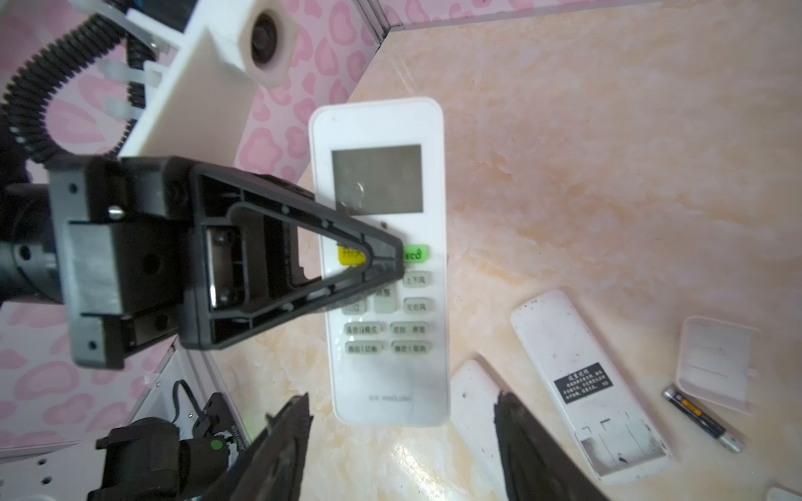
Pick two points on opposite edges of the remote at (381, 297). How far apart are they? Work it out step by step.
Real span ~ 12.8 cm
Opposite edges: (375, 102), (386, 425)
Span in the image = sqrt((386 - 375)**2 + (425 - 102)**2) = 323 px
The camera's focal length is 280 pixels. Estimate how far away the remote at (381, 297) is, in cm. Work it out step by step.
Distance = focal length * real span / span in the image = 280 * 12.8 / 323 = 11.1 cm
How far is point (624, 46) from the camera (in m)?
0.324
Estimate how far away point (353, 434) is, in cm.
32.3
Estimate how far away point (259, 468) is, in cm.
6.5
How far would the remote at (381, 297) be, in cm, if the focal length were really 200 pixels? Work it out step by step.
Distance = focal length * real span / span in the image = 200 * 12.8 / 323 = 7.9 cm
